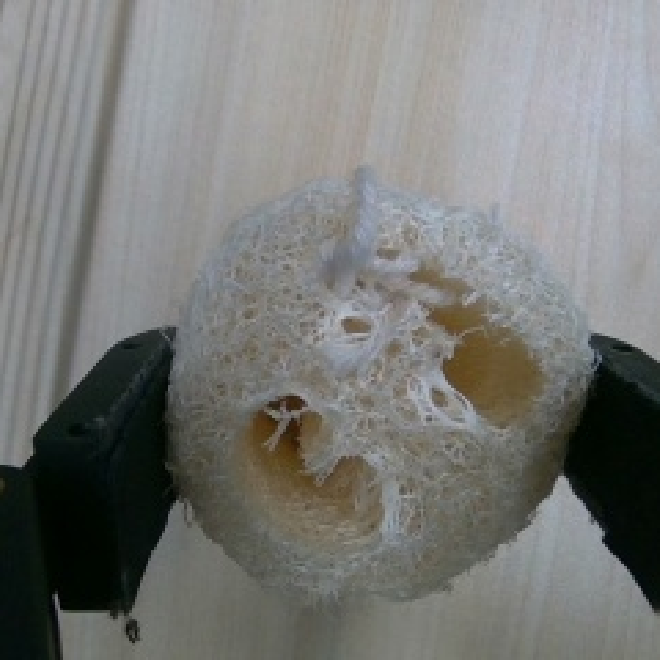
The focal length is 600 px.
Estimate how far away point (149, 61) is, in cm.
16.3
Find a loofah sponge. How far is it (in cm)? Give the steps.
Location: (383, 369)
Endpoints: (297, 592), (441, 205)
Apparent size = √((441 − 297)² + (592 − 205)²) = 413 px
Actual size ≈ 5.5 cm
Depth = focal length × actual size ÷ apparent size = 600 × 5.5 ÷ 413 = 8.0 cm
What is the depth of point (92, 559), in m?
0.071
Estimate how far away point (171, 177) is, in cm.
16.4
